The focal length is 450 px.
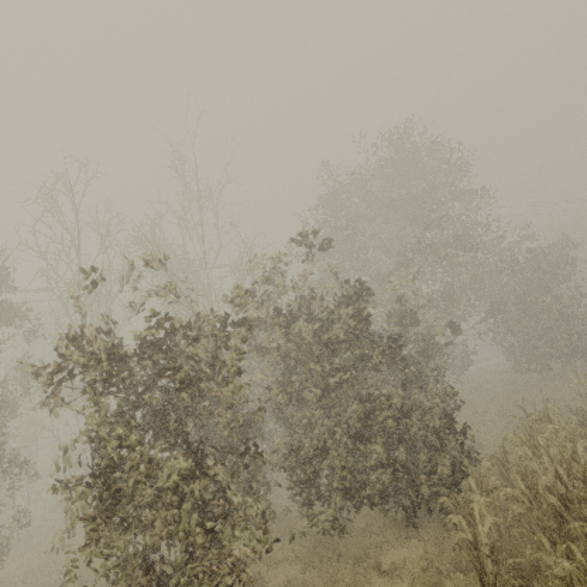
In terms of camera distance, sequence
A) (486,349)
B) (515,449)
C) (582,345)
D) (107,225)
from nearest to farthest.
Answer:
(515,449), (107,225), (582,345), (486,349)

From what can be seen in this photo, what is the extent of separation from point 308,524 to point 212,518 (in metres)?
2.61

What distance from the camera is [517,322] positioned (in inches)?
930

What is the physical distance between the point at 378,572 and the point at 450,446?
101 inches

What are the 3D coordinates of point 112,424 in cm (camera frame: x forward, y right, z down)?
(633, -250, 174)

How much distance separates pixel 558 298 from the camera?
22132 millimetres

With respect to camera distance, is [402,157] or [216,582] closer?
[216,582]

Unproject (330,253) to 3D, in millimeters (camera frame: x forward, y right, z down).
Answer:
(22292, 1789, -2099)

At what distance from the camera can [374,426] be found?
9768 millimetres

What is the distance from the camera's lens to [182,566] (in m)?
6.48

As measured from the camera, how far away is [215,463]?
683cm

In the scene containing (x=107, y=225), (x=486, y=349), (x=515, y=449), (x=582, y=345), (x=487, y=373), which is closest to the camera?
(x=515, y=449)

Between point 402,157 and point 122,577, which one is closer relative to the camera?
point 122,577

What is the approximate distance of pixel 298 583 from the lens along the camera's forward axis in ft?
28.6

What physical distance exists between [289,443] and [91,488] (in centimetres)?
548

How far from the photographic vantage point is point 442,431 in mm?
10040

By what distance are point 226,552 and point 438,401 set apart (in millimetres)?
5164

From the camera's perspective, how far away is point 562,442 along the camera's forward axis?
9380mm

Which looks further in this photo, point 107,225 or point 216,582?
point 107,225

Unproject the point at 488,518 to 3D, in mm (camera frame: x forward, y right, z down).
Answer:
(6959, 2693, 3063)

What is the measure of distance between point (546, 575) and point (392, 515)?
405cm

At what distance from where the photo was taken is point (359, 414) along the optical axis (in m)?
9.04

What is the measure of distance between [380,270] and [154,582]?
16.2 metres
